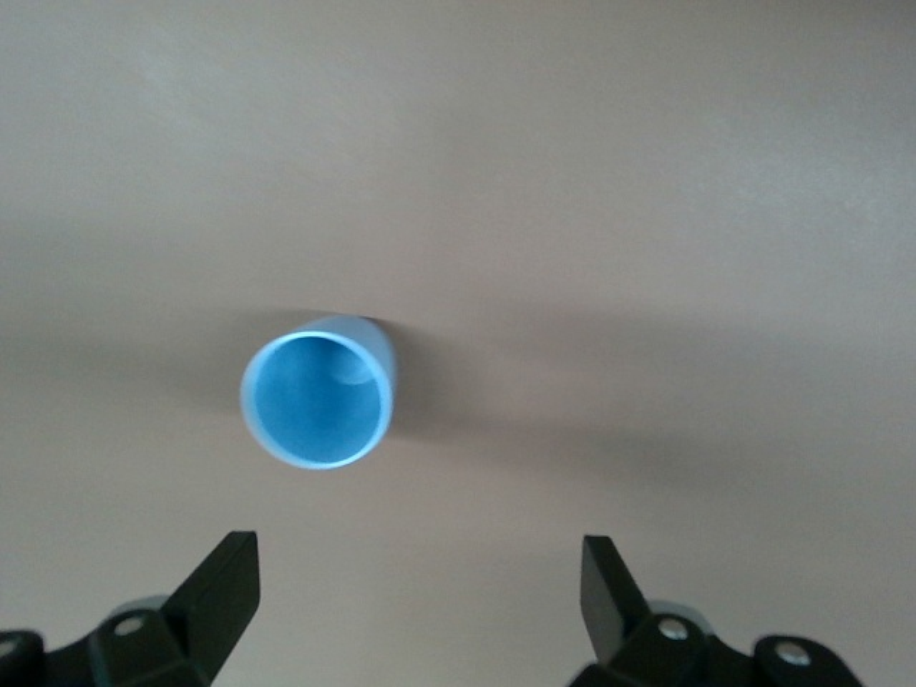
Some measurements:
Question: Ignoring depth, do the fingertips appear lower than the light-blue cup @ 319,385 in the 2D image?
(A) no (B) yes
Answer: B

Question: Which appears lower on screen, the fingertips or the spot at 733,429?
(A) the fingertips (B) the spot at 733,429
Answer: A

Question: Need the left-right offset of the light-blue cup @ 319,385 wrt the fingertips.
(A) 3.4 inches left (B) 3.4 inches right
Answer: A

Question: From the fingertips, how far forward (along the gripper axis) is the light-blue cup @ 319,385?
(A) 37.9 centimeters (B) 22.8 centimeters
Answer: B

